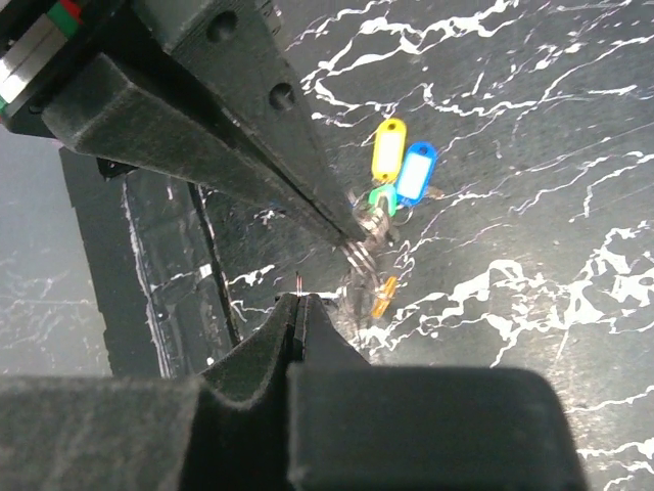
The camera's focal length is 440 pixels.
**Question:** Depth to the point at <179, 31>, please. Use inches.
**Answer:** 3.5 in or so.

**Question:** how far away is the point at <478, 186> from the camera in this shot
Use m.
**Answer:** 0.317 m from the camera.

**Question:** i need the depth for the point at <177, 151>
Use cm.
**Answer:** Estimated at 11.9 cm.

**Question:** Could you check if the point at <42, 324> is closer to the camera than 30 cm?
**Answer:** no

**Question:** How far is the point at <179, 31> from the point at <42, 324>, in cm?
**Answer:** I get 41.8 cm.

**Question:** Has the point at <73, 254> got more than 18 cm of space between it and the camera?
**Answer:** yes

